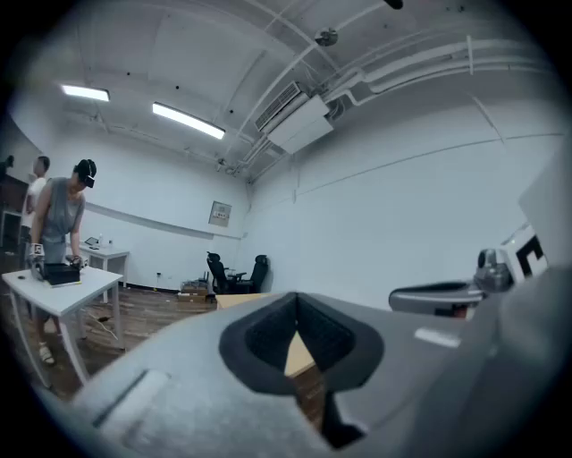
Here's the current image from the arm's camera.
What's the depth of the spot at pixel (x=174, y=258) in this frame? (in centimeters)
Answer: 225.2 cm
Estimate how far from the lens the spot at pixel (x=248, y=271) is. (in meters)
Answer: 2.665 m
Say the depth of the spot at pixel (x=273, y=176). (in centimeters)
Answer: 272.4 cm
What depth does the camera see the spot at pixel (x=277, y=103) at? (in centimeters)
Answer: 126.6 cm
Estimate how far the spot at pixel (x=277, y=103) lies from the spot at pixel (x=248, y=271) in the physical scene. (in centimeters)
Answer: 285.6 cm
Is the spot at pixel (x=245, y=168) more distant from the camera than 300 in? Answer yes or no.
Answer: no
